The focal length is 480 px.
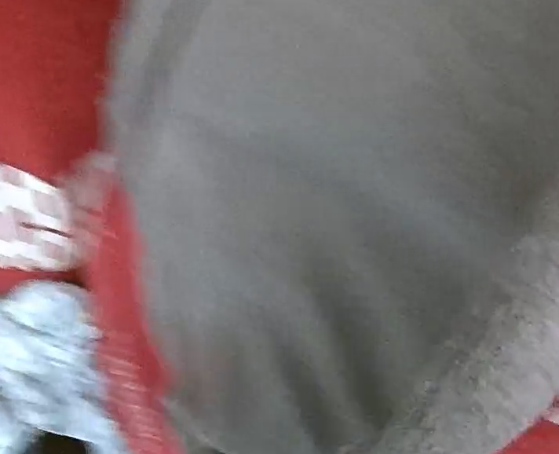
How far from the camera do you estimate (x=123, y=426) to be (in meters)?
1.037

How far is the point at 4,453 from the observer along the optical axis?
2.893 feet

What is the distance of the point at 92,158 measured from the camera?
2.326 ft

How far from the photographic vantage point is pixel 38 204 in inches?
30.82

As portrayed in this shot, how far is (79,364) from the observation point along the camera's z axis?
40.85 inches

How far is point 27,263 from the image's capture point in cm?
96.0

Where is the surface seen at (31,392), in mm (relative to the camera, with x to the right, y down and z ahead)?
(-595, 346, 986)

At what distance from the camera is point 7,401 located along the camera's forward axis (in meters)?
0.943

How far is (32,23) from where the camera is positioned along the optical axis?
0.461 meters

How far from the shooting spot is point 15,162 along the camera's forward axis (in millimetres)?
677
